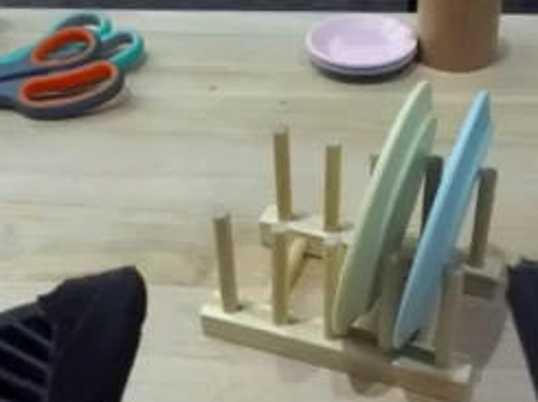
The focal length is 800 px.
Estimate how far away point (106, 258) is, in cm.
42.3
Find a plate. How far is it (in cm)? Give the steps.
Location: (475, 135)
Edges: (403, 343), (487, 96)
Size in the image = sqrt((487 - 403)**2 + (343 - 96)**2) = 261 px
Real size ~ 10.3 cm
Depth = focal length * real size / size in the image = 800 * 10.3 / 261 = 31.6 cm
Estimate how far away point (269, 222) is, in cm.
41.8
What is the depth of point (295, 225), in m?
0.416
